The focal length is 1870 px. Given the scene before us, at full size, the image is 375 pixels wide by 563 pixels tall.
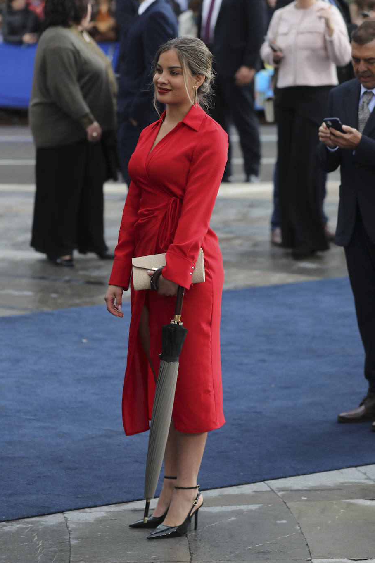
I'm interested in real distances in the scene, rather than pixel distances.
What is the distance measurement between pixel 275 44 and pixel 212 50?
6779 millimetres

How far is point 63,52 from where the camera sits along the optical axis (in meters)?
15.0

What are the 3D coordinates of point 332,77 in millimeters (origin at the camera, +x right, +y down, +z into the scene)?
(1249, -1763, 16141)

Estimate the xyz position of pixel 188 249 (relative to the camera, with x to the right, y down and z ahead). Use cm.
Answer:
(0, -11, 670)

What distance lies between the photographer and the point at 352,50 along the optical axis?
906cm

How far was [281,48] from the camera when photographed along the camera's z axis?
52.9 ft

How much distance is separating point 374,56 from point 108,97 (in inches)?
282

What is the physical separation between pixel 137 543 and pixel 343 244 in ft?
9.67

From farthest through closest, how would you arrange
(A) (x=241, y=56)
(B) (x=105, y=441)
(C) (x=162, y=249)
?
1. (A) (x=241, y=56)
2. (B) (x=105, y=441)
3. (C) (x=162, y=249)

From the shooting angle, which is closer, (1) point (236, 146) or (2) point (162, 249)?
(2) point (162, 249)

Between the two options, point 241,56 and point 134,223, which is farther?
point 241,56

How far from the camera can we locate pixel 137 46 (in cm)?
1606

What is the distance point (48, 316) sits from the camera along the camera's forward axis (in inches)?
527

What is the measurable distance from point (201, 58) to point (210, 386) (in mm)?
1235

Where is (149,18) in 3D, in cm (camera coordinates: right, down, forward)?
(-32, -221, 1575)

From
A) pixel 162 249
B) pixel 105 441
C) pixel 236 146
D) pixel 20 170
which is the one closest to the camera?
pixel 162 249

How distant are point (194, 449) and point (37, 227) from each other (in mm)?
9201

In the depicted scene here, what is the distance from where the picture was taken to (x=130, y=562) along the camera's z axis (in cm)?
666

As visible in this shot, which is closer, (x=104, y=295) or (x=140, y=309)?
(x=140, y=309)

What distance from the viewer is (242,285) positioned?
1534 cm

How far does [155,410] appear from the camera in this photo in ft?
22.2

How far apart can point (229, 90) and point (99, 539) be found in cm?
1715

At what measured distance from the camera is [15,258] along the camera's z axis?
17.0 meters
